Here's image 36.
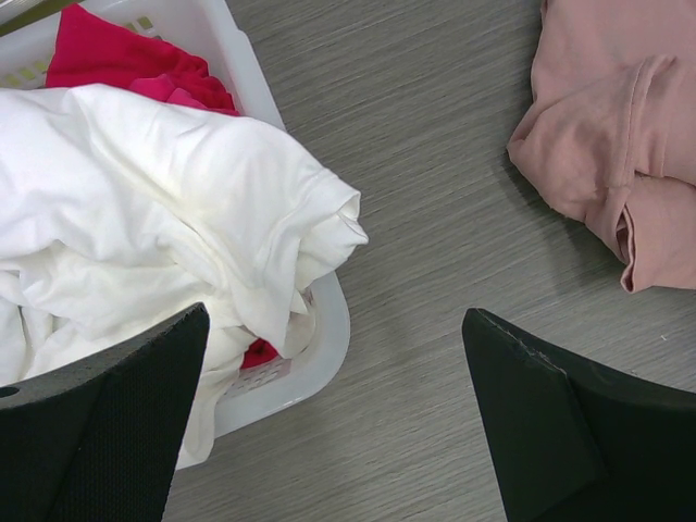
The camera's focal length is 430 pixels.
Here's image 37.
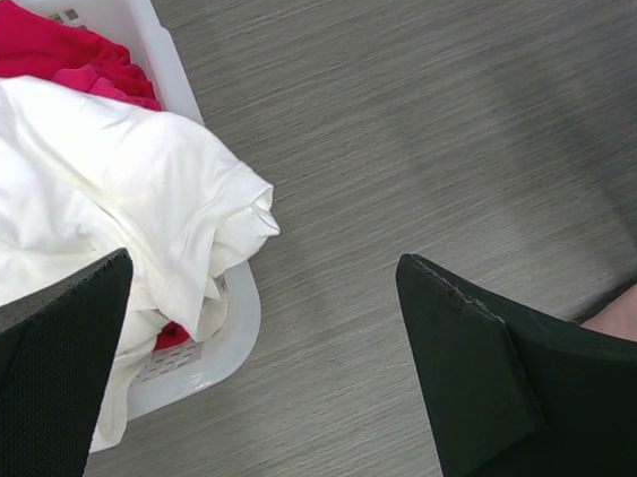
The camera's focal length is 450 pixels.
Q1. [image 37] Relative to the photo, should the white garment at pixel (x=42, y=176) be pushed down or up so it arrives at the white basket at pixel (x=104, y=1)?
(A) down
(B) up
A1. B

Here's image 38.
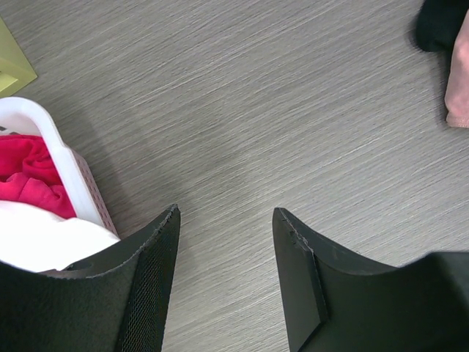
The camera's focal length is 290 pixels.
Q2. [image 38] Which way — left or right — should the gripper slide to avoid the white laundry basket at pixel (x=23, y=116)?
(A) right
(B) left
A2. A

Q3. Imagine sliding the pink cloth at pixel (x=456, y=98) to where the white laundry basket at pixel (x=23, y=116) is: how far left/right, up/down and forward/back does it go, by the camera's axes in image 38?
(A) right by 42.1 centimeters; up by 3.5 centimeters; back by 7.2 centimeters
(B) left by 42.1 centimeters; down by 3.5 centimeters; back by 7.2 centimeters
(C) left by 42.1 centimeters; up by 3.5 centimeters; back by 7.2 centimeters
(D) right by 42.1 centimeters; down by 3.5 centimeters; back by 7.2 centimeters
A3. B

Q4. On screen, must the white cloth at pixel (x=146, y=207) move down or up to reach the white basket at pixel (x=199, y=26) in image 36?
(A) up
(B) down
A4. A

